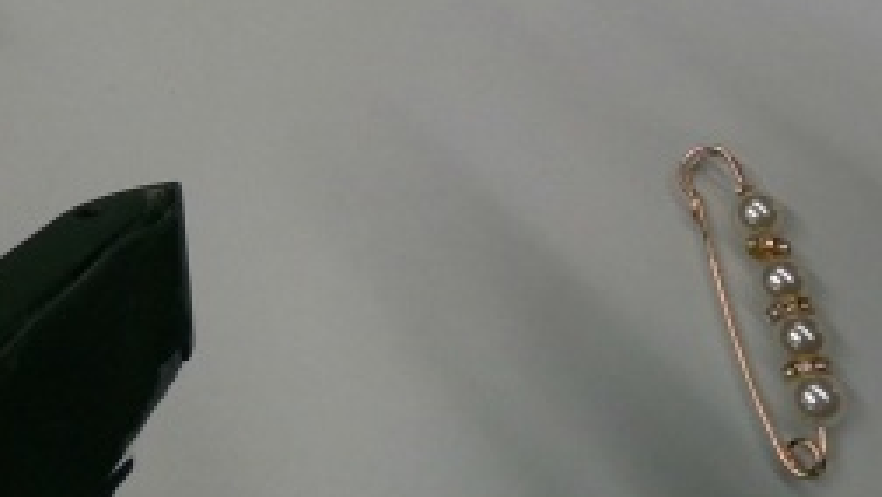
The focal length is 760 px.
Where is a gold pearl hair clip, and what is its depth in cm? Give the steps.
Position in the image: (806, 369)
Opposite edges: (715, 149), (821, 475)
Span in the image = sqrt((821 - 715)^2 + (475 - 149)^2) = 343 px
Actual span: about 7.4 cm
Depth = focal length * actual span / span in the image = 760 * 7.4 / 343 = 16.4 cm
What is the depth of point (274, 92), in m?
0.224
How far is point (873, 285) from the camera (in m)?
0.163
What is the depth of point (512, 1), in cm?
22.0
